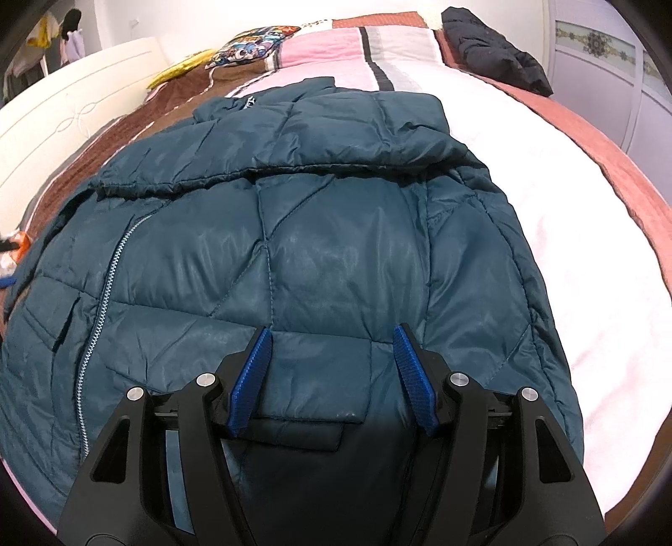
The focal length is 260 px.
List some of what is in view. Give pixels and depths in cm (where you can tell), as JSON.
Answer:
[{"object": "teal quilted jacket", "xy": [319, 235], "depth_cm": 13.8}, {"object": "patterned pillow", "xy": [248, 44]}, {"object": "white headboard", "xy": [63, 105]}, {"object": "black garment", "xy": [492, 51]}]

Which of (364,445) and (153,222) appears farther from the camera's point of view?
(153,222)

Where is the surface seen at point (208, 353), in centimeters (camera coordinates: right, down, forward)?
(-5.7, 3.9, 10.4)

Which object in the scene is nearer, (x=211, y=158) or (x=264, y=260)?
(x=264, y=260)

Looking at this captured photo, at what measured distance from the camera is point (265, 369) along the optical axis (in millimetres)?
99

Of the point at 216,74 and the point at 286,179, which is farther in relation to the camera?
the point at 216,74

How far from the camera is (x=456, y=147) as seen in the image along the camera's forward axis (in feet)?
0.533

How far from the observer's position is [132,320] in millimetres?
115

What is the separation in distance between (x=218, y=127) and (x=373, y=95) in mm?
160

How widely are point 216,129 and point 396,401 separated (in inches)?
10.39

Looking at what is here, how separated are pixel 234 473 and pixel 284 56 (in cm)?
121.7

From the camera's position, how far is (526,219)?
0.159m

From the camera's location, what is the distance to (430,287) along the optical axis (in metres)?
0.127

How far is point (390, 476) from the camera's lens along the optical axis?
0.079 m

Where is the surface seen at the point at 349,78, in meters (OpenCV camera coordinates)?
(0.038, -0.434, 0.466)

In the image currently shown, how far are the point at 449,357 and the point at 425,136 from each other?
15.4 cm

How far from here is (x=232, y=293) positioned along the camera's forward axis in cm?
12.7

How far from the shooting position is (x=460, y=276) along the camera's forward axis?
123mm
